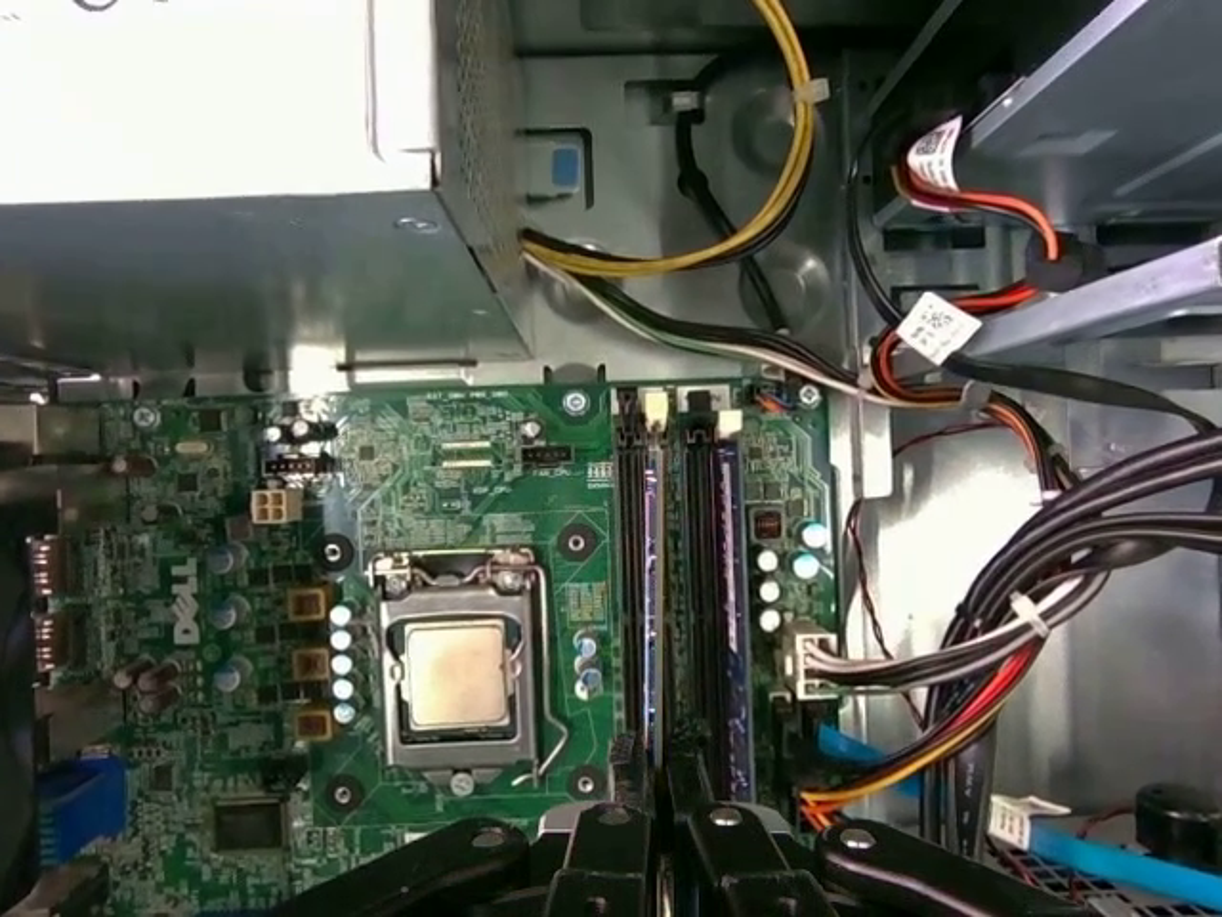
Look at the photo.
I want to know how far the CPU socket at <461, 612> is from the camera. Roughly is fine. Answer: 23 centimeters
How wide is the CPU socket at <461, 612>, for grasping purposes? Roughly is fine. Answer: 5 centimeters
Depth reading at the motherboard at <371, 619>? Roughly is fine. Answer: 23 centimeters
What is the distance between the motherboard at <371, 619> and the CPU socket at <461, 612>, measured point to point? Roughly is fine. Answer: 3 centimeters
